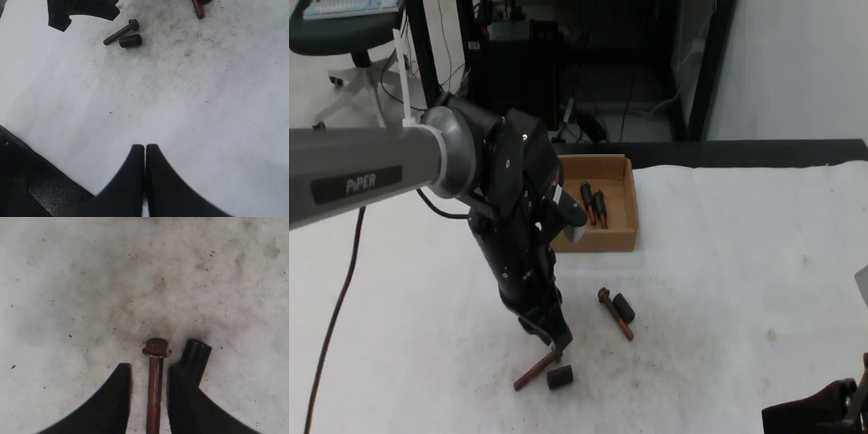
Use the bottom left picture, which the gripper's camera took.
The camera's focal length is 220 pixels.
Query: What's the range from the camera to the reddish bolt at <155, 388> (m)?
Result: Roughly 0.159 m.
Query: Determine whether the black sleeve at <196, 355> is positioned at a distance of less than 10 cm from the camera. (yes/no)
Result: No.
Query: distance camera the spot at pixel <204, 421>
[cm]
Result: Around 6.7 cm.
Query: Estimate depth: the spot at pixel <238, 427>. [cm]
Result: It's about 6.4 cm away.
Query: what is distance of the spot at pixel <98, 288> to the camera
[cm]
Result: Somewhere near 15.7 cm.
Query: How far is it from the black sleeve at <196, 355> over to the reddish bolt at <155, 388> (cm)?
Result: Looks like 3.8 cm.
